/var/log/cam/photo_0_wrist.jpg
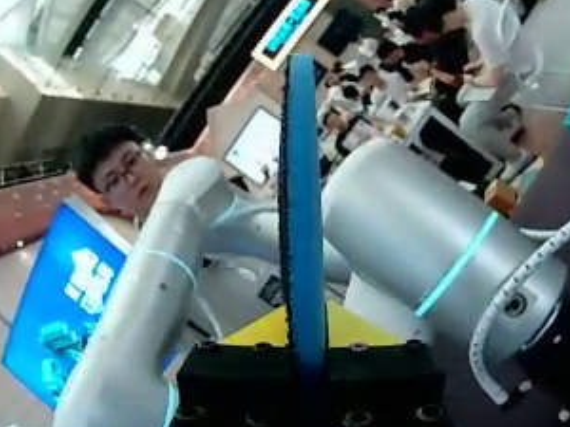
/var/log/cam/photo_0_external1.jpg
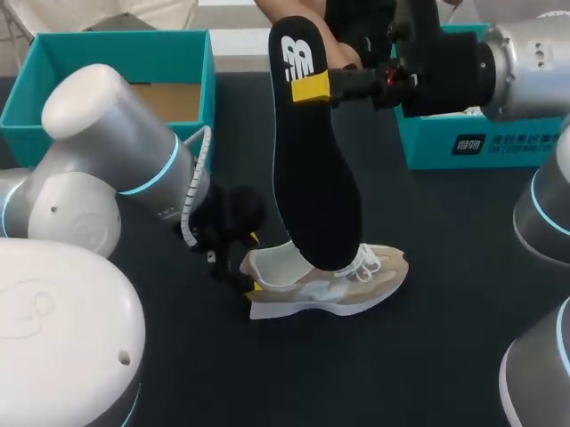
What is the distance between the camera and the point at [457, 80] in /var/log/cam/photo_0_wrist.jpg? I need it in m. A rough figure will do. 2.5 meters
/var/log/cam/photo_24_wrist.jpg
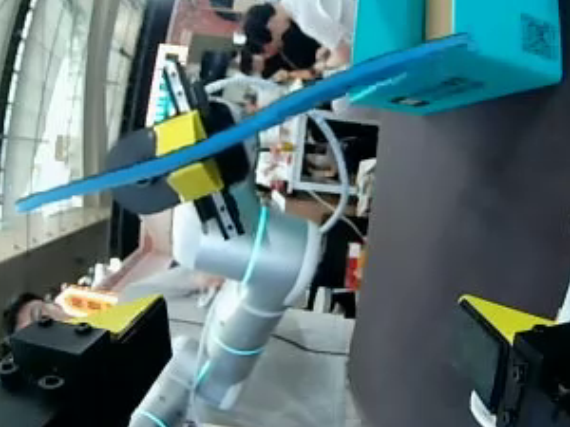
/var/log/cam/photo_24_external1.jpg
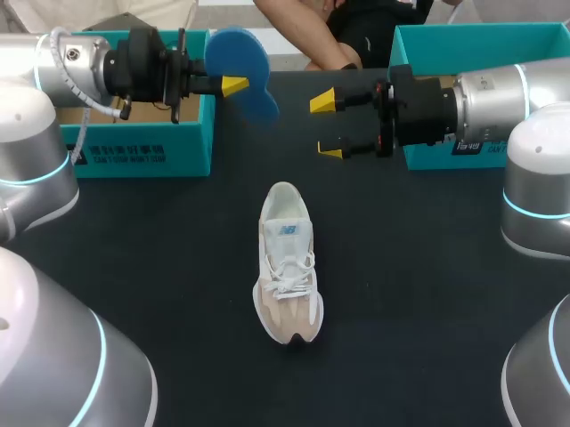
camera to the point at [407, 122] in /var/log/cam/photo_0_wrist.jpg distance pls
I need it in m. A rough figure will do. 2.5 meters
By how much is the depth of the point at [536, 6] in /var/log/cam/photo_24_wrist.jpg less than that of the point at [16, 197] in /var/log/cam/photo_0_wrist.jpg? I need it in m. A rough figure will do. 3.2 meters
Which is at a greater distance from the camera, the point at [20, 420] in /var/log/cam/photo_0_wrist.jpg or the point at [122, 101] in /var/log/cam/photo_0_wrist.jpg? the point at [122, 101] in /var/log/cam/photo_0_wrist.jpg
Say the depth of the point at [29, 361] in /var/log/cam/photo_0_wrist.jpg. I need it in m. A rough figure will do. 1.5 meters
